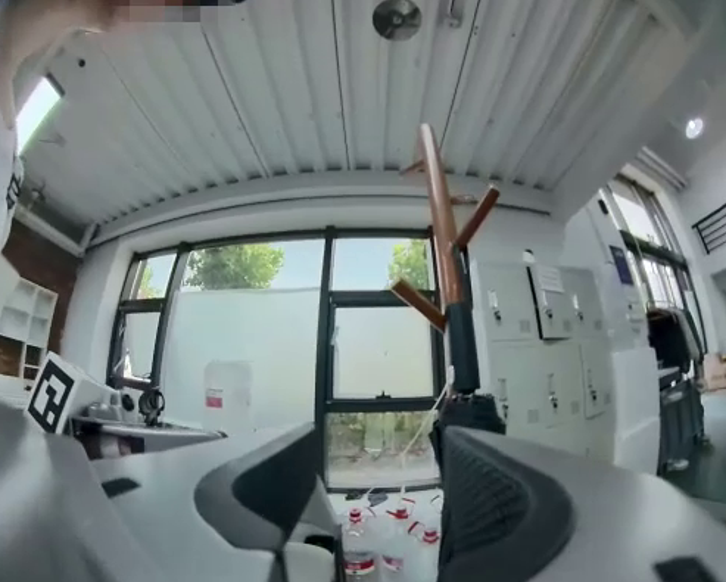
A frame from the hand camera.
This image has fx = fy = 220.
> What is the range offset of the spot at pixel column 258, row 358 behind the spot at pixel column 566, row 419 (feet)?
Close to 2.9ft.
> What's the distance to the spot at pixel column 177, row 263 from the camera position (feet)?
I'd say 6.6ft.
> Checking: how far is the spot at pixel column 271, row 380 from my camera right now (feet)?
It's 5.3ft away.
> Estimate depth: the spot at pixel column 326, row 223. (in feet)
Depth: 6.5ft.
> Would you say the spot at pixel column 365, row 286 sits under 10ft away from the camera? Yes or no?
yes
